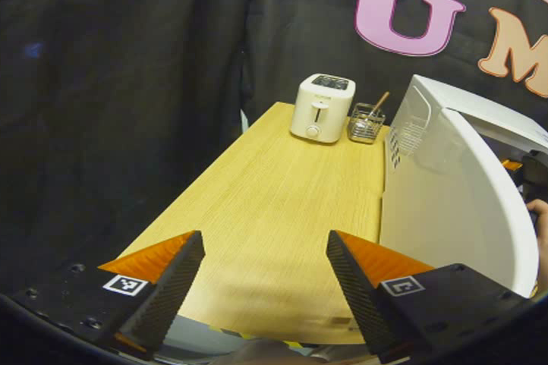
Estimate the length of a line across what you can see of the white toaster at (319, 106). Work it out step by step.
Real size ≈ 12.2 cm
Endpoints: (295, 101), (348, 113)
Size in pixels = √((348 - 295)² + (113 - 101)²) = 54 px
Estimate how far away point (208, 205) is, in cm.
38.5
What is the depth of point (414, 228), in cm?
25.4
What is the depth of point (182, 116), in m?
0.597
